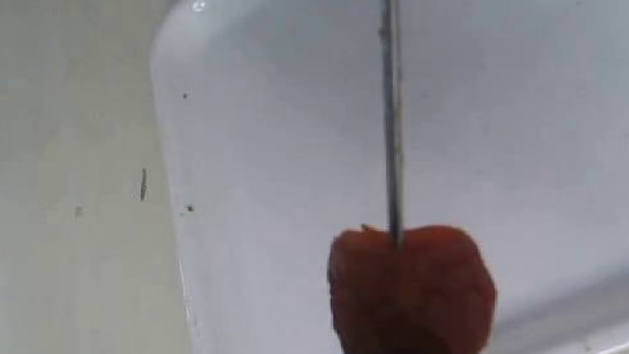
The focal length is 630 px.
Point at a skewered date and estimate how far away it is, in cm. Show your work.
Pixel: (412, 300)
Edges: (331, 303), (495, 300)
Span in the image = √((495 − 331)² + (303 − 300)²) = 164 px
Actual span ≈ 2.7 cm
Depth = focal length × actual span / span in the image = 630 × 2.7 / 164 = 10.4 cm
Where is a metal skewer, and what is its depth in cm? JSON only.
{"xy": [390, 89], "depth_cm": 22.3}
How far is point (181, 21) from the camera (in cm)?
27.0
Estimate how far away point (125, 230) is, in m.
0.252
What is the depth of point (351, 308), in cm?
10.2
